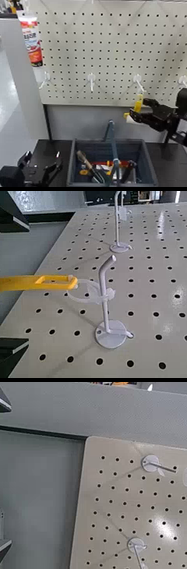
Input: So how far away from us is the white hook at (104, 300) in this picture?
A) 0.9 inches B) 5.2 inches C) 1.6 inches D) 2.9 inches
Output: B
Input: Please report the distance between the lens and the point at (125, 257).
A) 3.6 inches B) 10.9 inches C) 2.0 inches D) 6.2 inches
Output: B
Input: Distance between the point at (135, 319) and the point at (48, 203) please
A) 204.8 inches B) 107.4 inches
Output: B
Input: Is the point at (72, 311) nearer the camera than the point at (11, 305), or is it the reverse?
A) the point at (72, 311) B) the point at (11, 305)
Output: A
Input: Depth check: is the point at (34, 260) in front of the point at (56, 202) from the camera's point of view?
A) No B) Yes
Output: B
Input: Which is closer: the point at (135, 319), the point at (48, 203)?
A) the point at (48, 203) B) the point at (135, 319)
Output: B
